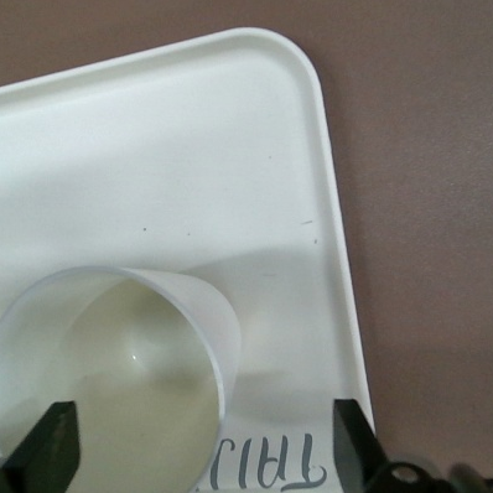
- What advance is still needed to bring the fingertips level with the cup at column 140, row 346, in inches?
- 2.4 in in the pointing direction.
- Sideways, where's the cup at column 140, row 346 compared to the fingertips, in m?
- Maybe 0.033 m left.
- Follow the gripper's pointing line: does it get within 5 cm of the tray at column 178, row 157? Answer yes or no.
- no
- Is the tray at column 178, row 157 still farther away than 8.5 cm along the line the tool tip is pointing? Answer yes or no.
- no
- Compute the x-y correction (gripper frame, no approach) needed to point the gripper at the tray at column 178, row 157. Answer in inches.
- It's 0.6 in left and 3.5 in up.
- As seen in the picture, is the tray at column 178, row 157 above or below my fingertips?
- The tray at column 178, row 157 appears above the fingertips in the picture.
